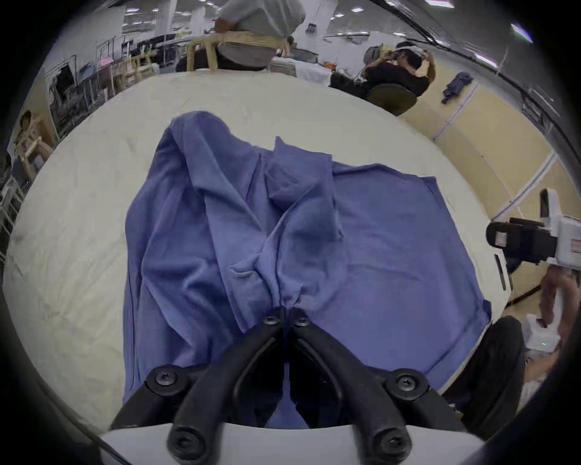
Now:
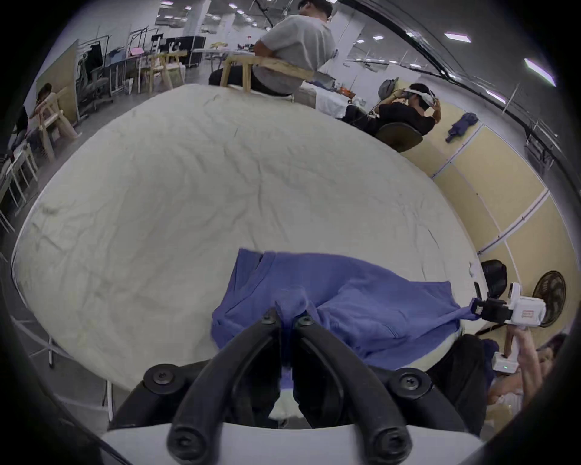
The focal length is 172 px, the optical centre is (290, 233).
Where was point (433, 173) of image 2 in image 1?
[433, 136]
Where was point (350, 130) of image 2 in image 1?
[337, 93]
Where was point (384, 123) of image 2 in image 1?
[373, 85]
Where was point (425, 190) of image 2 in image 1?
[430, 151]
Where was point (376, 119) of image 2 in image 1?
[364, 83]
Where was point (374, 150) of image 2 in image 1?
[366, 109]
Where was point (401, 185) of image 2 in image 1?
[404, 144]
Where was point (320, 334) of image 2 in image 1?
on the gripper
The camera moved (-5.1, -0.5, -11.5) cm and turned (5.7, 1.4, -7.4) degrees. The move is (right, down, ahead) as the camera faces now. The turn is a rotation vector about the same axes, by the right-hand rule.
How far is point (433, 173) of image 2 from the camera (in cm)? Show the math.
Match in image 1: (433, 136)
Lens distortion: too large to triangulate
Depth ≈ 142.3 cm
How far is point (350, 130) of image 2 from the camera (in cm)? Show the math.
Match in image 1: (337, 93)
Lens distortion: too large to triangulate
Depth ≈ 78.2 cm
